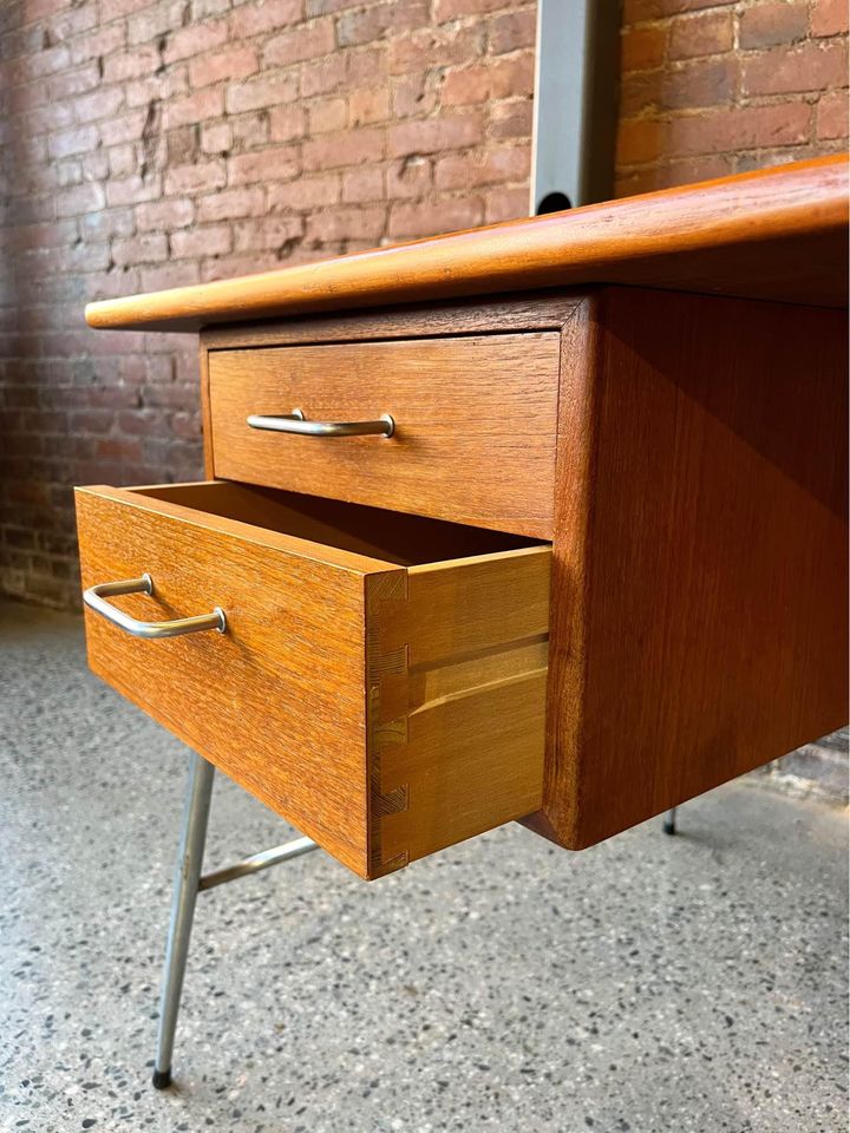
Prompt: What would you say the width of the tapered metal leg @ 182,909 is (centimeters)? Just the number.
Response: 2.3

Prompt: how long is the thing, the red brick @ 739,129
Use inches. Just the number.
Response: 8.2

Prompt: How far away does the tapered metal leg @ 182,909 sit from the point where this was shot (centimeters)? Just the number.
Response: 134.3

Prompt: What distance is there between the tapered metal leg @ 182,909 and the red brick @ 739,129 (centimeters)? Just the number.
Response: 131.7

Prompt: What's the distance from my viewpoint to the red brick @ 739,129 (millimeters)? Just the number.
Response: 1834

